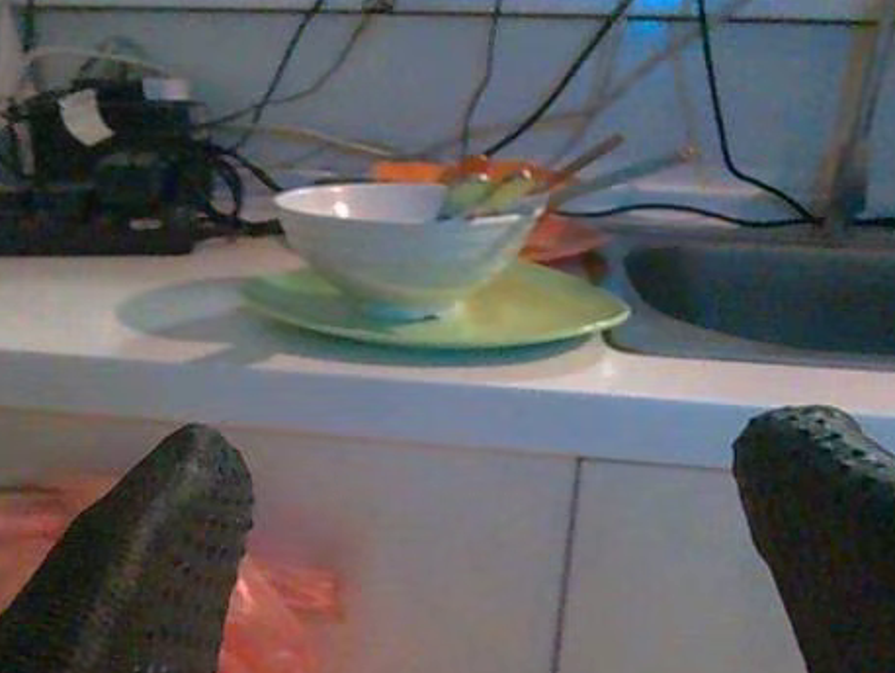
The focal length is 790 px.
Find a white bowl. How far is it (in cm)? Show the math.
Position in the image: (374, 237)
Endpoints: (298, 252), (516, 252)
Apparent size = 516 - 298 = 218 px
Actual size ~ 12.7 cm
Depth = focal length * actual size / apparent size = 790 * 12.7 / 218 = 46.0 cm
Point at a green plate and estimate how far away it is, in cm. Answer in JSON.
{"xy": [534, 306], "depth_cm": 50.2}
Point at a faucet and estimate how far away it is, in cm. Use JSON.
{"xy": [851, 159], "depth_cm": 76.4}
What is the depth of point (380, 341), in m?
0.42
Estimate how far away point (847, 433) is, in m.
0.08
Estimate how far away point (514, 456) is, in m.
0.42
